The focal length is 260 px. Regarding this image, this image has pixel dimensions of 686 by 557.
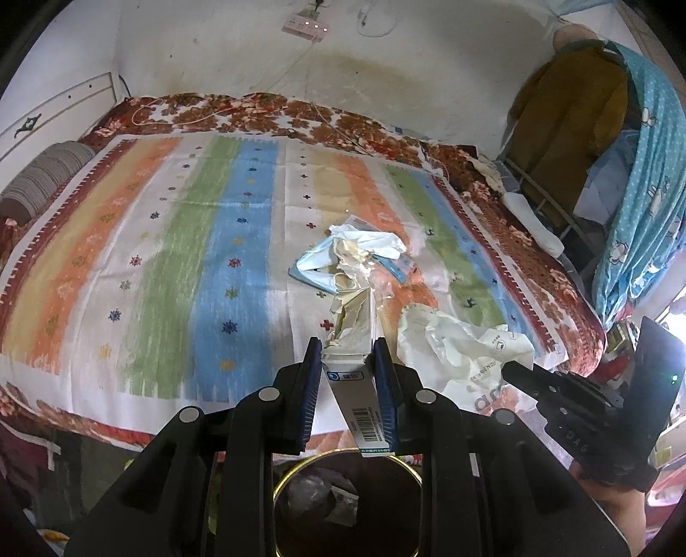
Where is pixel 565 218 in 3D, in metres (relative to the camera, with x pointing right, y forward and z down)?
(0.986, 0.860, -0.292)

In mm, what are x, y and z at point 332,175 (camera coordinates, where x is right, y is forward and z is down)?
(-42, 716, -312)

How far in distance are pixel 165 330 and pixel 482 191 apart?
4.199ft

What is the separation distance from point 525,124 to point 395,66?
74.8 centimetres

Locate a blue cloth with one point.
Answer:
(643, 193)

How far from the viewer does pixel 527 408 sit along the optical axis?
0.444m

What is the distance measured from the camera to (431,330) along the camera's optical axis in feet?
0.587

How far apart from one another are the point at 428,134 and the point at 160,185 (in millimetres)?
1226

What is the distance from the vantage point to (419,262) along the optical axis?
577 mm

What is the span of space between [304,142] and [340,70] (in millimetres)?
458

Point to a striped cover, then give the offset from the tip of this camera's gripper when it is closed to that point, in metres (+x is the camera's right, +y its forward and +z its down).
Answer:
(172,257), offset (-0.298, 0.246, -0.078)

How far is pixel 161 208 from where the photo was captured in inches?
17.18

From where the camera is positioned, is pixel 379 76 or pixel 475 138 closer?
pixel 379 76

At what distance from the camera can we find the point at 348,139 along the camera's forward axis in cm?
95.9

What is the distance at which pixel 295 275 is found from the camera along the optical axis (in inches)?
17.19

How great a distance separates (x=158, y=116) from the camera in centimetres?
69.6

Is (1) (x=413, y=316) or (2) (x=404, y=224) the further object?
(2) (x=404, y=224)

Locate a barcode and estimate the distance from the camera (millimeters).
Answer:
(365, 425), 138 millimeters

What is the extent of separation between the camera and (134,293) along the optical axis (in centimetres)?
30.9

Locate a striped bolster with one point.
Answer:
(43, 180)

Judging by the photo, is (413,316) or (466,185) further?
(466,185)
